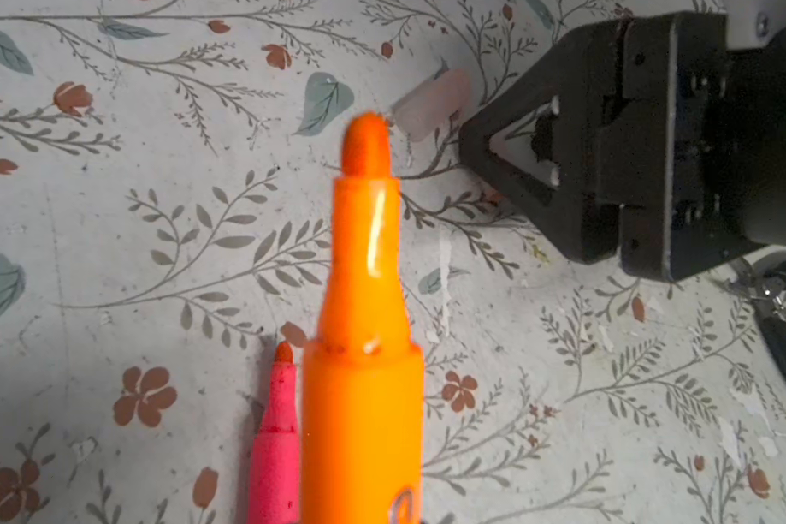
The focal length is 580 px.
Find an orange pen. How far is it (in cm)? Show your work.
Pixel: (369, 521)
Opposite edges: (303, 426), (421, 429)
Apparent span = sqrt((421 - 303)**2 + (429 - 426)**2) = 118 px
True span ~ 1.3 cm
Depth = focal length * true span / apparent span = 580 * 1.3 / 118 = 6.4 cm
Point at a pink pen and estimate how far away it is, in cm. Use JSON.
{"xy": [272, 496], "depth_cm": 15.3}
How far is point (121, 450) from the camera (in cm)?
15.4
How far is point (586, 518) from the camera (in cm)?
20.1
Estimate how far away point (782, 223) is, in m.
0.15
